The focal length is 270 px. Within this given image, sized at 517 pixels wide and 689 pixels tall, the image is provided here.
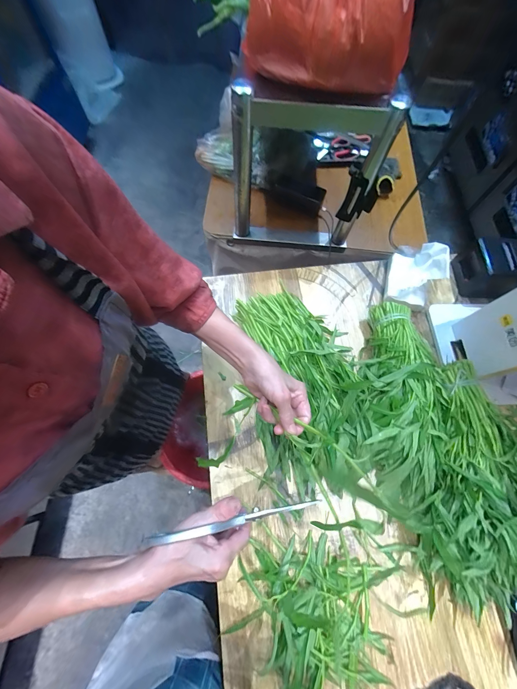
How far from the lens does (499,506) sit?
1.340ft

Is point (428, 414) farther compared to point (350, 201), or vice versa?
point (350, 201)

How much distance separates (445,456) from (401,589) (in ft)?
0.762

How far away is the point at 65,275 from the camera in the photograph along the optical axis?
0.201 metres

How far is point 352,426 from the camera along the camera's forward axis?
0.493 m

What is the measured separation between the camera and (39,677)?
86.6cm

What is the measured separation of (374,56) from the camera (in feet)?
1.314

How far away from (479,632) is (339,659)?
23.2 cm

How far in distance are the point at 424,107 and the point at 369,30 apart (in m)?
2.129

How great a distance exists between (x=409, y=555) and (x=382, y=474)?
0.430 ft

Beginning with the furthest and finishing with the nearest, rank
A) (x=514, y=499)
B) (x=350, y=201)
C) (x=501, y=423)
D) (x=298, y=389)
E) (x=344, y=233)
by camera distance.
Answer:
(x=344, y=233) > (x=350, y=201) > (x=501, y=423) > (x=514, y=499) > (x=298, y=389)

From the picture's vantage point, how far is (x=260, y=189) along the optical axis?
2.384ft

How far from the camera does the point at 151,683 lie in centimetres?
36.8

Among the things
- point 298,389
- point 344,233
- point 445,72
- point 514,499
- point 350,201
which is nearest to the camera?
point 298,389

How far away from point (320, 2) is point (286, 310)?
1.464 ft

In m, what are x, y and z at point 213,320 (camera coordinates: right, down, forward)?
(-0.063, -0.034, 0.379)

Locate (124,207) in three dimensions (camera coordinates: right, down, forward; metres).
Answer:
(-0.129, -0.133, 0.259)

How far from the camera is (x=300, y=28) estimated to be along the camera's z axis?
14.59 inches

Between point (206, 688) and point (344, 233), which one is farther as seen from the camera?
point (344, 233)

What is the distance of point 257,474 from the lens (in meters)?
0.512

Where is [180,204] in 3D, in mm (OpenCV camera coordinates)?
(-481, -865, 1651)

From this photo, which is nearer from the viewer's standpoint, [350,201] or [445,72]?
[350,201]

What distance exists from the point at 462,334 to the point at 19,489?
73.7 cm
